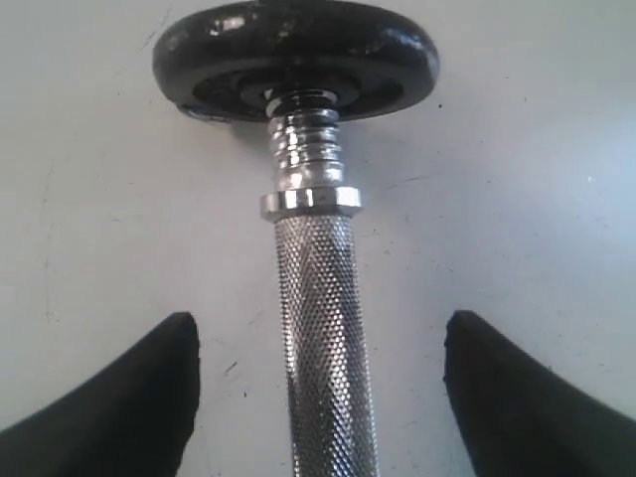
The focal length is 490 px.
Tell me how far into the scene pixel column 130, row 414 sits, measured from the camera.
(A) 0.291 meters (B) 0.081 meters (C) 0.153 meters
B
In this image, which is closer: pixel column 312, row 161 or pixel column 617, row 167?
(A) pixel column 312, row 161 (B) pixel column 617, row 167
A
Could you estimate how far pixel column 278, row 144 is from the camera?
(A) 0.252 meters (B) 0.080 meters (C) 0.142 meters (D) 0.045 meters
C
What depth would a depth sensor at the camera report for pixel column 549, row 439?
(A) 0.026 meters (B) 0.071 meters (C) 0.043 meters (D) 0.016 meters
B
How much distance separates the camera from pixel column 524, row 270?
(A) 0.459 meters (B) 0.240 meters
B
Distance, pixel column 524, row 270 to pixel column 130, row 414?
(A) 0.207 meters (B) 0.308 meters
A
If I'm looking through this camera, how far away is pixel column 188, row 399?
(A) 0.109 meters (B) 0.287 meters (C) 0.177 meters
A
